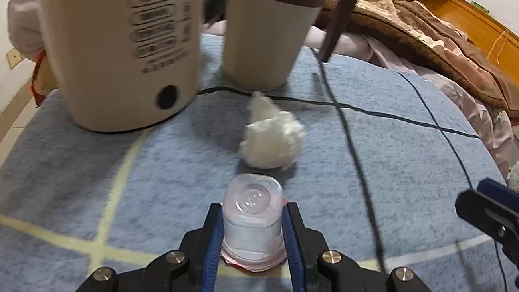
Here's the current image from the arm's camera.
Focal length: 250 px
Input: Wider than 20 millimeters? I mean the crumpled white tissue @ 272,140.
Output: Yes
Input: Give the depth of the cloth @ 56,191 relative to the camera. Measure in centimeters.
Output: About 12.2 centimeters
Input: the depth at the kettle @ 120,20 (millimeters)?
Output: About 114 millimeters
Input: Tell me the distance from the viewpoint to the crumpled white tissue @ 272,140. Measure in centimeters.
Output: About 14.5 centimeters
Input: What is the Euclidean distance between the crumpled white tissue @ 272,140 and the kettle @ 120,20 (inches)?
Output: About 4.6 inches
